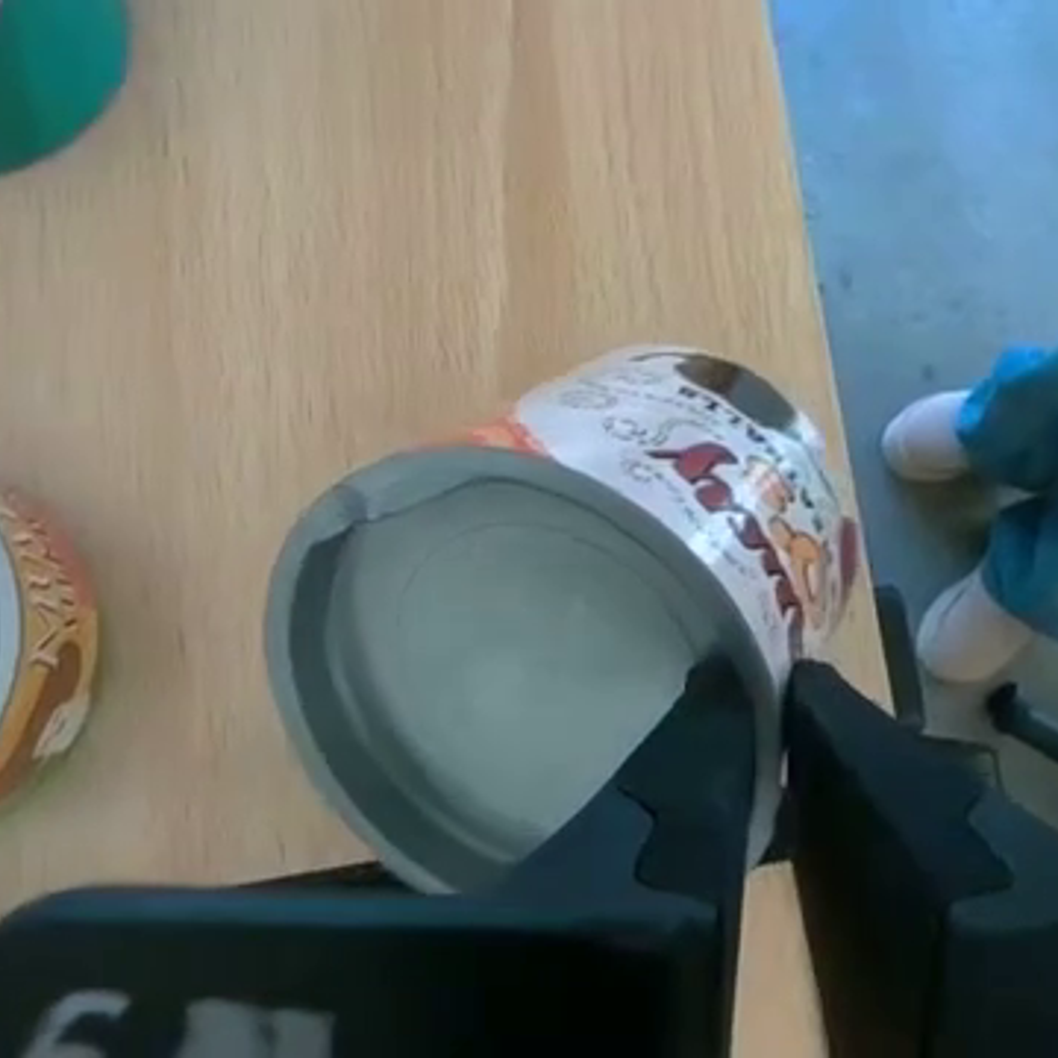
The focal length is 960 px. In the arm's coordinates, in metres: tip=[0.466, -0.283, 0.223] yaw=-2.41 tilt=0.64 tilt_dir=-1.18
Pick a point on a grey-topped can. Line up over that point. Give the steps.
Grey-topped can: pixel (559, 636)
Going straight down, the gripper lands at: (631, 735)
Error right in the image ~ -0.021 m
Error up in the image ~ 0.009 m
Image right, in the arm's axes = (cos(yaw), sin(yaw)) = (cos(-2.41), sin(-2.41)) = (-0.744, -0.668)
Image up, in the arm's axes = (-sin(yaw), cos(yaw)) = (0.668, -0.744)
Move = error right * image right + error up * image up = -0.021 * (-0.744, -0.668) + 0.009 * (0.668, -0.744) = (0.022, 0.007) m
Target = tip + move = (0.466, -0.283) + (0.022, 0.007) = (0.488, -0.276) m
Distance to move = sqrt(0.022**2 + 0.007**2) = 0.023 m
Lined up before moving (within 0.02 m)? 0.023 >= 0.02, so no
